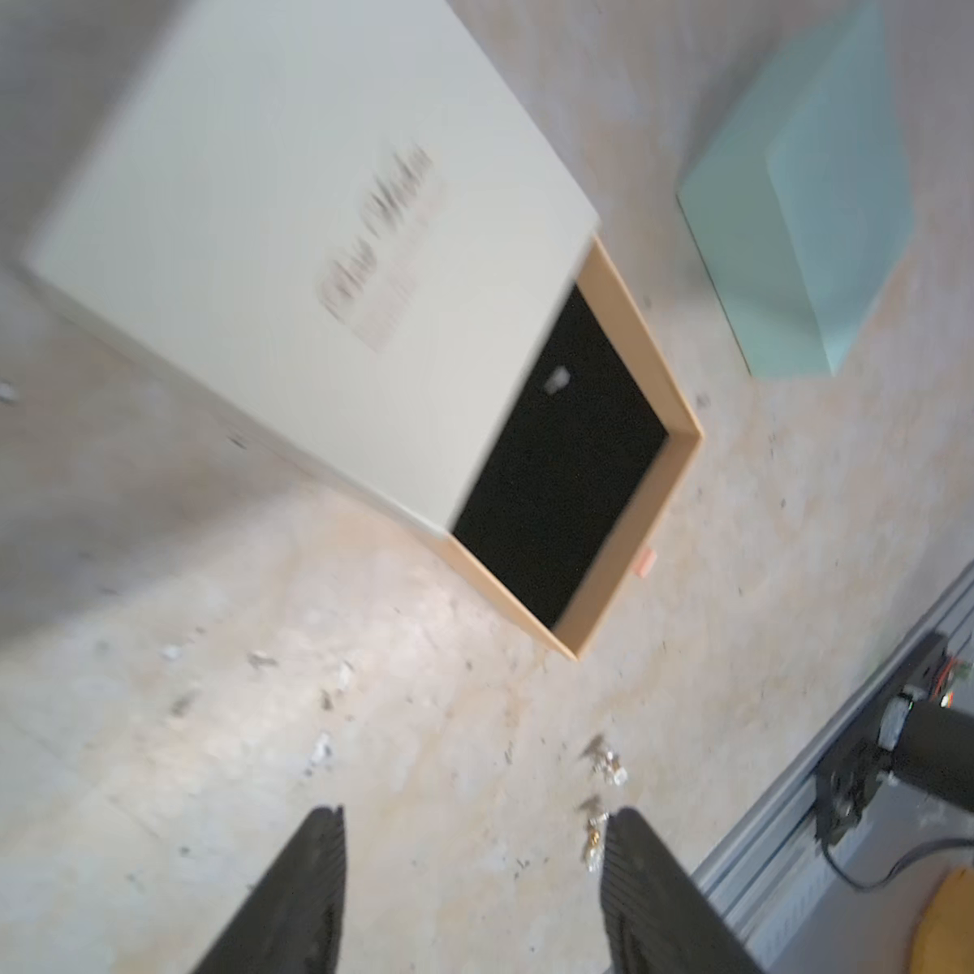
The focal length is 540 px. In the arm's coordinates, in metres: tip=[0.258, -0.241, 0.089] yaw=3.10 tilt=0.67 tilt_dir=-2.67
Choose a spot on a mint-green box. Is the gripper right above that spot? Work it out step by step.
Mint-green box: at (795, 194)
Going straight down, the gripper lands at: (310, 666)
Error right in the image ≈ 0.167 m
Error up in the image ≈ 0.140 m
Image right, in the arm's axes = (cos(yaw), sin(yaw)) = (cos(3.10), sin(3.10)) = (-0.999, 0.042)
Image up, in the arm's axes = (-sin(yaw), cos(yaw)) = (-0.042, -0.999)
Move = error right × image right + error up × image up = 0.167 × (-0.999, 0.042) + 0.140 × (-0.042, -0.999) = (-0.173, -0.133) m
New position = tip + move = (0.258, -0.241) + (-0.173, -0.133) = (0.085, -0.374) m
Length of the move = √((-0.173)² + (-0.133)²) = 0.218 m
Lined up (within 0.02 m)? 0.218 ≥ 0.02, so no
